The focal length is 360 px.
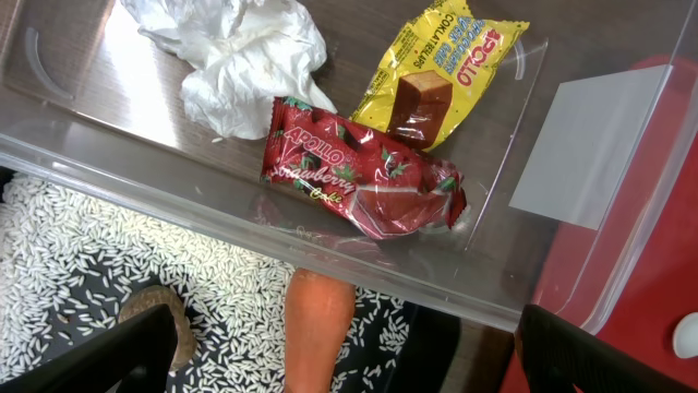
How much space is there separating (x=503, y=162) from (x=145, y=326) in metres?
0.222

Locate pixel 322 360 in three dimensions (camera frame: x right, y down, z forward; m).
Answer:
(-0.015, 0.090, 0.195)

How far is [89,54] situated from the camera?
0.613ft

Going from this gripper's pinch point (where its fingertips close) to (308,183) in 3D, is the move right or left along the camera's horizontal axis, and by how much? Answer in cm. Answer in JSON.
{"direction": "left", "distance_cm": 2.1}

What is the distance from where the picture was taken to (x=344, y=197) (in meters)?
0.186

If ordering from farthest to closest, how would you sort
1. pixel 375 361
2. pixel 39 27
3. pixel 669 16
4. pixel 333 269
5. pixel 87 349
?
1. pixel 375 361
2. pixel 39 27
3. pixel 669 16
4. pixel 333 269
5. pixel 87 349

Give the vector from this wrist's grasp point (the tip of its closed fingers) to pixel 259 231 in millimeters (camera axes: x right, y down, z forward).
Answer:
(-33, -21, 38)

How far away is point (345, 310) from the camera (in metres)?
0.189

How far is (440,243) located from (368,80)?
0.115 metres

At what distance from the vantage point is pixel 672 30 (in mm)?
157

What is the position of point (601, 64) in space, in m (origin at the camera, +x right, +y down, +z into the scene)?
(0.136, -0.072, 0.189)

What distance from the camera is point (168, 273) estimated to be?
204mm

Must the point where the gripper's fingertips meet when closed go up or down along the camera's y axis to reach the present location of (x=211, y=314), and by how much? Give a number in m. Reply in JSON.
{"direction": "down", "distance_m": 0.037}

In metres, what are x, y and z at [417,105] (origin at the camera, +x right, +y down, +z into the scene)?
(0.035, -0.048, 0.185)

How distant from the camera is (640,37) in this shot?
170 mm

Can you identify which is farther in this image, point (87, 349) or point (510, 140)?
point (510, 140)

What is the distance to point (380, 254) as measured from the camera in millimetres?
176

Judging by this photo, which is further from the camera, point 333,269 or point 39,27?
point 39,27

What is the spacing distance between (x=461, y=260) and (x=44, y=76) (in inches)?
10.45

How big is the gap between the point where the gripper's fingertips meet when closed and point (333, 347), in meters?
0.112

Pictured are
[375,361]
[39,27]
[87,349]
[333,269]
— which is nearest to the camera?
[87,349]

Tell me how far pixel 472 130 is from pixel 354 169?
0.094 meters

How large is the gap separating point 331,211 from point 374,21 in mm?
118

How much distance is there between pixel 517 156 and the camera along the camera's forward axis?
231mm

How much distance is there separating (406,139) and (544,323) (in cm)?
12.7

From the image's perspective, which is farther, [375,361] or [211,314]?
[375,361]

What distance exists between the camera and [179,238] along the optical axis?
203 millimetres
